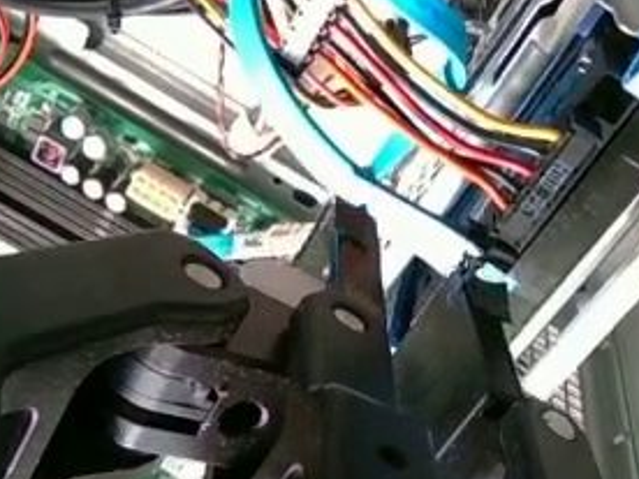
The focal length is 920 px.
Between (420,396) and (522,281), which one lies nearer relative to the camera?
(420,396)

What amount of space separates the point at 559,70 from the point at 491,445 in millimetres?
75

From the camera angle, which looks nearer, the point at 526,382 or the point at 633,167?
the point at 633,167

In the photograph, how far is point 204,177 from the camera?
0.340 metres

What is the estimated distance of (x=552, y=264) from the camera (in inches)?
6.94

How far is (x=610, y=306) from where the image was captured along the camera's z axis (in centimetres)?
17.7

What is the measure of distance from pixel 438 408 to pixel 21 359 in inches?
2.69

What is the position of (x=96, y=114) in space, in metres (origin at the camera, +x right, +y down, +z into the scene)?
(-0.080, -0.044, 0.336)

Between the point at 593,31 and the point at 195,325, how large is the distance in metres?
0.096

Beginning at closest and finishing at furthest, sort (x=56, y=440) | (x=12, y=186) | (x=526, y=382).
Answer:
(x=56, y=440) < (x=526, y=382) < (x=12, y=186)

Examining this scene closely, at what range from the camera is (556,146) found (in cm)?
15.6

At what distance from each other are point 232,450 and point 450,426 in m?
0.035

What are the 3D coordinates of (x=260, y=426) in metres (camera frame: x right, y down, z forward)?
(-0.007, 0.023, 0.111)

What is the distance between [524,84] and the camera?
168 millimetres

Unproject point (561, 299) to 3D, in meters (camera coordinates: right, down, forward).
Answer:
(0.048, 0.012, 0.179)

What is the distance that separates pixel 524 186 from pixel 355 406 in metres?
0.077

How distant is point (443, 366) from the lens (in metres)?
0.140

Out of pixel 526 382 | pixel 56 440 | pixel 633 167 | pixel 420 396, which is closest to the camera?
pixel 56 440

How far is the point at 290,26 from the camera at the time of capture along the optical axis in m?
0.156

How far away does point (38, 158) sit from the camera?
13.34 inches

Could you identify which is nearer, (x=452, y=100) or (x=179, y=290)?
(x=179, y=290)

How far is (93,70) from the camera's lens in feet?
1.113

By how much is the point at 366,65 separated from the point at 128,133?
0.195 m
